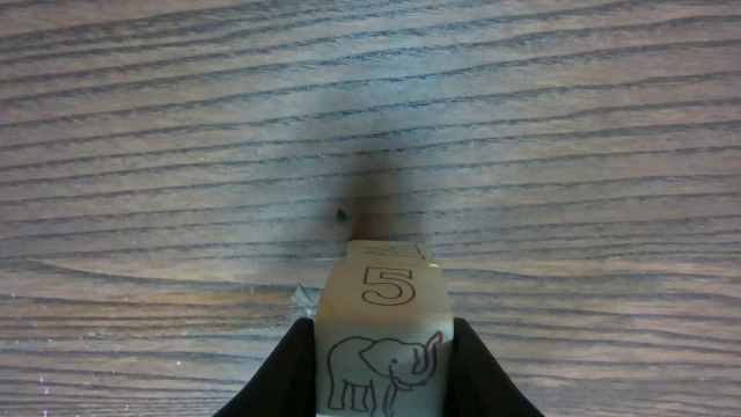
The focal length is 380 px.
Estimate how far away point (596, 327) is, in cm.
15.6
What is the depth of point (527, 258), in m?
0.151
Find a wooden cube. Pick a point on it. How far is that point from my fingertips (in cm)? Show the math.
Where the fingertips would meet: at (368, 342), depth ≈ 9.5 cm
Wooden cube: at (384, 317), depth ≈ 8.5 cm
Ahead = object depth - fingertip depth = 8.5 - 9.5 = -1.0 cm
Right of the fingertips ≈ 0.4 cm
Down from the fingertips ≈ -0.9 cm
Distance = √(ahead² + right² + down²) = √((-1.0)² + 0.4² + (-0.9)²) = 1.4 cm
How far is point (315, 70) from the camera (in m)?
0.140
